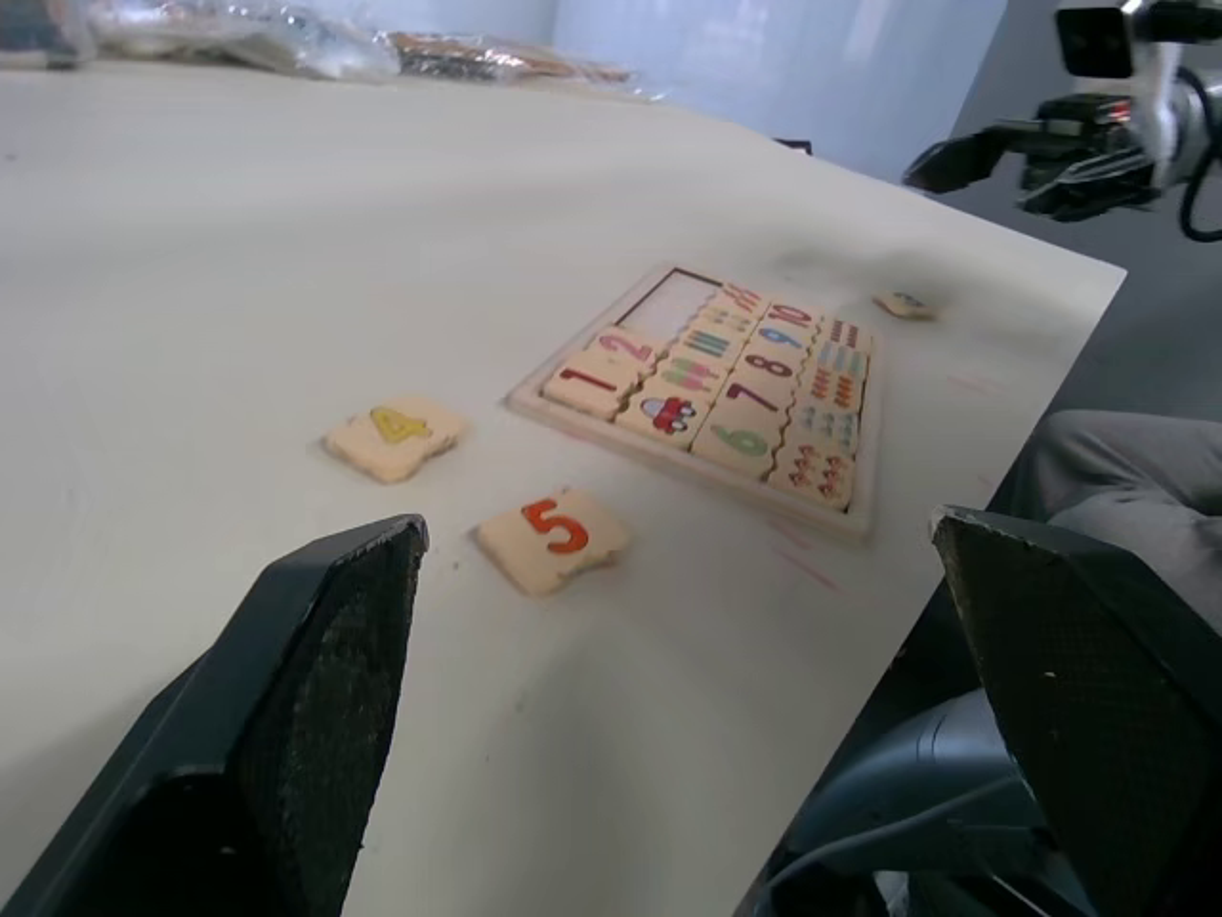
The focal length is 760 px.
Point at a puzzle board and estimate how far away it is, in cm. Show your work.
Position in the image: (745, 392)
Endpoints: (585, 329), (877, 442)
Size in the image = sqrt((877 - 585)^2 + (442 - 329)^2) = 313 px
Real size ≈ 12.7 cm
Distance from the camera = focal length * real size / size in the image = 760 * 12.7 / 313 = 30.8 cm
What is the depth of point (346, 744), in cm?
7.4
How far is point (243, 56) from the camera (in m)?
0.59
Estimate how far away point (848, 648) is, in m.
0.20
